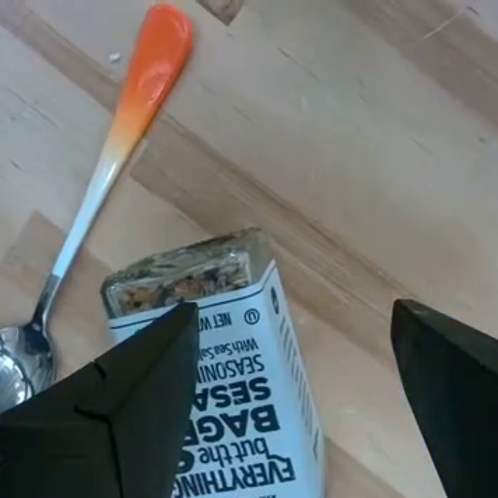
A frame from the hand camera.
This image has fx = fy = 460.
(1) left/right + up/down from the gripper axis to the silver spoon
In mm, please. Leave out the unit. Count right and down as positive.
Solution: -98, 38
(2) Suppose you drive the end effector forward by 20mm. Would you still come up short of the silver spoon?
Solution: yes
